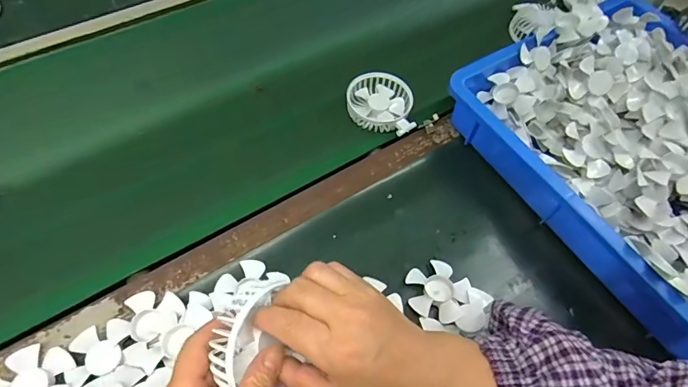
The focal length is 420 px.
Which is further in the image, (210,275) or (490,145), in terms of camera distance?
(490,145)

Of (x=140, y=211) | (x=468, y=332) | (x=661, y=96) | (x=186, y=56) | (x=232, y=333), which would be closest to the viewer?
(x=232, y=333)

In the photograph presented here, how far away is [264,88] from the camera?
612mm

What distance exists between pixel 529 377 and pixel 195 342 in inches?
9.17

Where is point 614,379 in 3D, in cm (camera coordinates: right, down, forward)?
(20.3, 14.0, 31.8)

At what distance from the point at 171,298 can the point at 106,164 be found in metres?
0.27

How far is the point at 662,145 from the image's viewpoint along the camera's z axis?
19.92 inches

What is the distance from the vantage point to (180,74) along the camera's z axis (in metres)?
0.70

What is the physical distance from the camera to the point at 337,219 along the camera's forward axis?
505mm

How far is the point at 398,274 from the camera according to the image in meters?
0.48

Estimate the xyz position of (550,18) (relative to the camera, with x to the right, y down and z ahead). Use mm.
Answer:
(310, -264, 635)

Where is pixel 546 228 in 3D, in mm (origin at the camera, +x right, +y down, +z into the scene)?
(254, 44, 531)

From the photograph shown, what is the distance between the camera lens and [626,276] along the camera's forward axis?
44.1cm

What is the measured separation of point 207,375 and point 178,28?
0.58m

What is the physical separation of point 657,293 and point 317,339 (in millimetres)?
357

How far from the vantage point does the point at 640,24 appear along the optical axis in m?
0.62

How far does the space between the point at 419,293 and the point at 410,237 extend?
0.229 ft

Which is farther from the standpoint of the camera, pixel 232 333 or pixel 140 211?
pixel 140 211

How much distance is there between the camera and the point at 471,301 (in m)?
0.46

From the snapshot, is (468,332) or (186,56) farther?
(186,56)

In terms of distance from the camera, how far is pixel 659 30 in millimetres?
587

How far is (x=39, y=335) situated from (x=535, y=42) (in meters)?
0.68

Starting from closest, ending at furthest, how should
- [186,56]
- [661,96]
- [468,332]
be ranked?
[468,332]
[661,96]
[186,56]
